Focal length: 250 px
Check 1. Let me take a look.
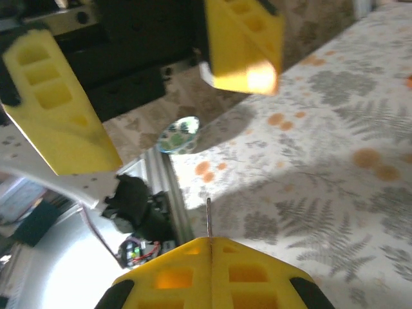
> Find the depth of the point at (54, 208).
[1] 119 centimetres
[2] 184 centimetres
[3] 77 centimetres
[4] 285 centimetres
3
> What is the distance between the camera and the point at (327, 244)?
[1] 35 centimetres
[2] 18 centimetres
1
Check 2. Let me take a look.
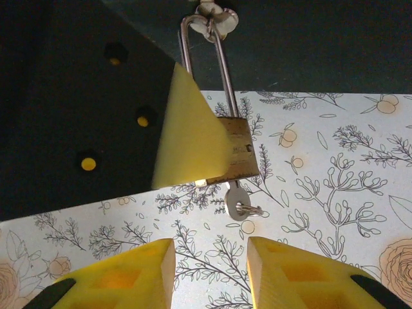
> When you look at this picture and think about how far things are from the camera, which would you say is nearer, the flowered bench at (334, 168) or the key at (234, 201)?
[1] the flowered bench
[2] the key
2
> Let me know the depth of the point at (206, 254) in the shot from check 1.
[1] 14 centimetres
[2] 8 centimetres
2
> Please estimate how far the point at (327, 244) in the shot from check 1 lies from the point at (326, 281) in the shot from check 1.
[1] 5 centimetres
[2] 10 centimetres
1
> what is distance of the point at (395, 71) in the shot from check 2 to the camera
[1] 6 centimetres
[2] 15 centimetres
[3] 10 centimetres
2
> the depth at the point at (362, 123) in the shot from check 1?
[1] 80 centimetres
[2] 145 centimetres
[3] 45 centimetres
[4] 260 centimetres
3
